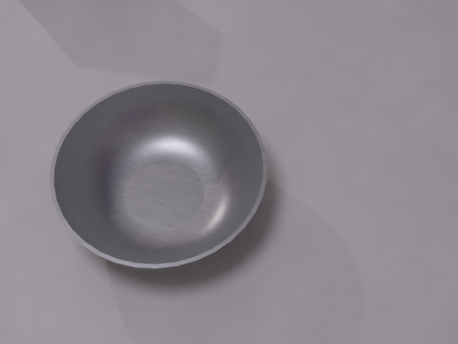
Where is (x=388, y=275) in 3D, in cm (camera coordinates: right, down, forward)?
(12.0, 7.7, 49.1)

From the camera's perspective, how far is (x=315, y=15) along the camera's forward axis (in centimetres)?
62.3

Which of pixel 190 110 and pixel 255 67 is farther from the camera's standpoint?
pixel 255 67

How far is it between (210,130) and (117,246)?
121 mm

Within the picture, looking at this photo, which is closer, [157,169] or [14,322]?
[14,322]

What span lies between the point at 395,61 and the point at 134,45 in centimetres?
23.8

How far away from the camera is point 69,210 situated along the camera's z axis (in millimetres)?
484

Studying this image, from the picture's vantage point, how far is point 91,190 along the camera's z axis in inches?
20.22

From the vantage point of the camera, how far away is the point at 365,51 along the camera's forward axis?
23.65 inches

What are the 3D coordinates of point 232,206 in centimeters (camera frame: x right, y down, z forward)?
(0.3, 2.7, 50.5)

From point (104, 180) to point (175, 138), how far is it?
0.223 feet

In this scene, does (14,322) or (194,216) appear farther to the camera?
(194,216)

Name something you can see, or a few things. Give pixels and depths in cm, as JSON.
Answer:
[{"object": "bowl", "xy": [158, 175], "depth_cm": 53.1}]

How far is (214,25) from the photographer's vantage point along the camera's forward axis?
0.617 metres

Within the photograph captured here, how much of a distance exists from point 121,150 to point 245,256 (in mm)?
135

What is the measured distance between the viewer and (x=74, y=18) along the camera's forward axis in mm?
622

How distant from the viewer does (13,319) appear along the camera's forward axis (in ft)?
1.558

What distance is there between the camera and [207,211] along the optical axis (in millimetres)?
513
